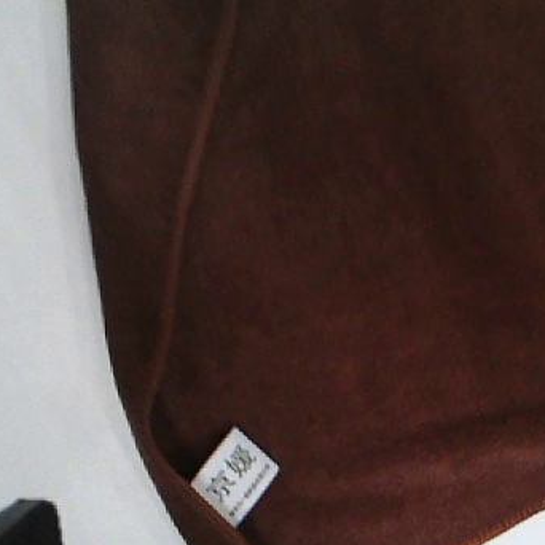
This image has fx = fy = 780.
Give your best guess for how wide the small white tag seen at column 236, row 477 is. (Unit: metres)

0.03 metres

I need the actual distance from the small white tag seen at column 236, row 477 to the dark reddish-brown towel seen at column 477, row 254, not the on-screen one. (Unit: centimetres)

~14 centimetres

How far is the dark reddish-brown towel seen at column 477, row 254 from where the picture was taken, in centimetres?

That's 34 centimetres.

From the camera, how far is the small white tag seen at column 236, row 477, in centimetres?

Estimated at 32 centimetres.

